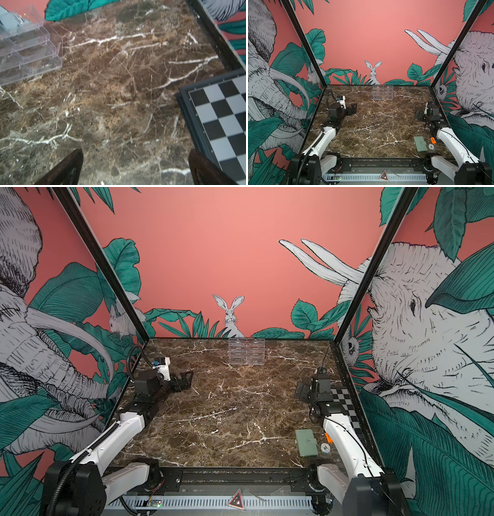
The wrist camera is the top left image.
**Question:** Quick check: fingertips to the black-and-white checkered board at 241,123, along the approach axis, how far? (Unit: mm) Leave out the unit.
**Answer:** 73

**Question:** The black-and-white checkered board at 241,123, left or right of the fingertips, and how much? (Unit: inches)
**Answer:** right by 7.0

